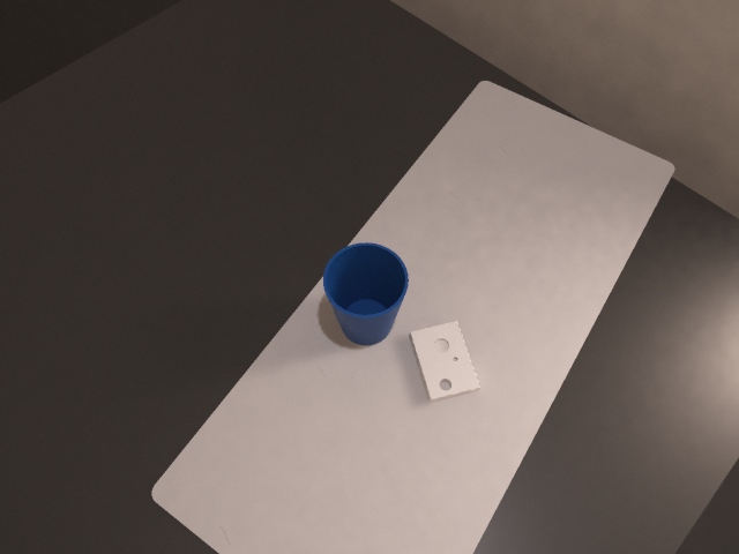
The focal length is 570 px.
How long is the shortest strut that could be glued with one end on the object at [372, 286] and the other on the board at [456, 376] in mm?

20 millimetres

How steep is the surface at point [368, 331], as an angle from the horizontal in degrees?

83 degrees

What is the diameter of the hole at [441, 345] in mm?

16 millimetres

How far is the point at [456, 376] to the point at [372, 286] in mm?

129 millimetres

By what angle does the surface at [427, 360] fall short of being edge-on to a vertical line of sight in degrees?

90 degrees

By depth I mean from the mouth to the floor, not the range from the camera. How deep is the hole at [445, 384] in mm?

11 millimetres

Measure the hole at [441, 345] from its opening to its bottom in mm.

3 millimetres

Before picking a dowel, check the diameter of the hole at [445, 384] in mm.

13 millimetres

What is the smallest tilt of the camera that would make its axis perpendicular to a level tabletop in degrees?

29 degrees

